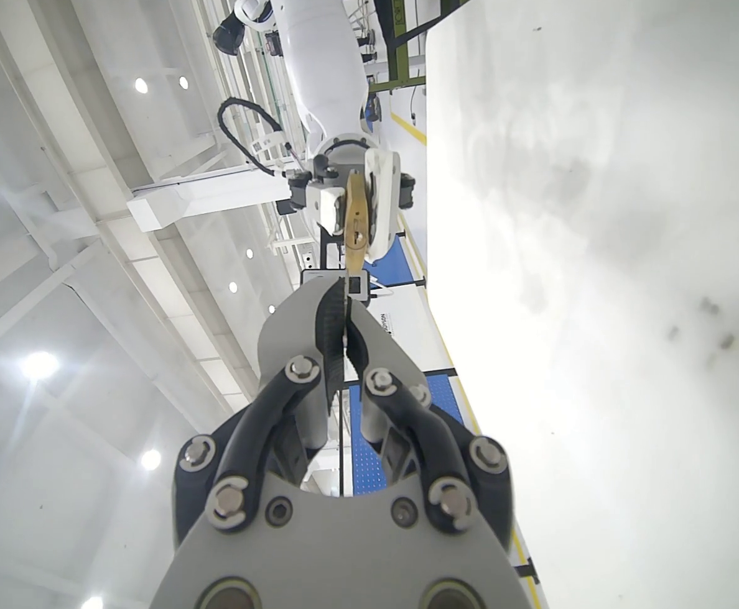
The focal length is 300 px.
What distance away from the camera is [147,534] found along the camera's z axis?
2.848 m

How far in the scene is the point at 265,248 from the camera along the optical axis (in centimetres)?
541.9

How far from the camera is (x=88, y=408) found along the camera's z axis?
2496 mm

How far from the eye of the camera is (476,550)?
5.3cm

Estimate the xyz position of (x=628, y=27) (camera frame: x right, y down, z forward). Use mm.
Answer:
(145, -154, 152)

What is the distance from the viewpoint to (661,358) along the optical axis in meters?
0.170

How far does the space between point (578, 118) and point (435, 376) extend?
259.2 cm

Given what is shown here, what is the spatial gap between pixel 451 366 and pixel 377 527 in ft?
9.319

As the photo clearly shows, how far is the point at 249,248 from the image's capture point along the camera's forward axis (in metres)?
5.274

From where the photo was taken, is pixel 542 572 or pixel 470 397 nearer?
pixel 542 572

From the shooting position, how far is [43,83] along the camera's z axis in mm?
2143

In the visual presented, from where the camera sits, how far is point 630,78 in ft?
0.523

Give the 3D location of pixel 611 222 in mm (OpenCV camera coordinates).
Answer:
(157, -53, 194)

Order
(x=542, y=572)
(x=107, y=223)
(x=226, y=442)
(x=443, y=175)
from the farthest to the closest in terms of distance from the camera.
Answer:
(x=107, y=223)
(x=443, y=175)
(x=542, y=572)
(x=226, y=442)

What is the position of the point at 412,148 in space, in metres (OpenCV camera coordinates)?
(0.480, -1.752, 3.338)

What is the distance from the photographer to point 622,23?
0.507ft

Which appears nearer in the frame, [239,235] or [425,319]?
[425,319]

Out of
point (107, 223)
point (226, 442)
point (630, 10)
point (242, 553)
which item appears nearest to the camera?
point (242, 553)

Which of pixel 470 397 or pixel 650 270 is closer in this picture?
pixel 650 270

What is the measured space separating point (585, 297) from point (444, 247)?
1.263 feet

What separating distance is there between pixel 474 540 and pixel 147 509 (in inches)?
170.32

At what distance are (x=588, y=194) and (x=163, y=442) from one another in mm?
4331

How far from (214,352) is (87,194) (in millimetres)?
2316
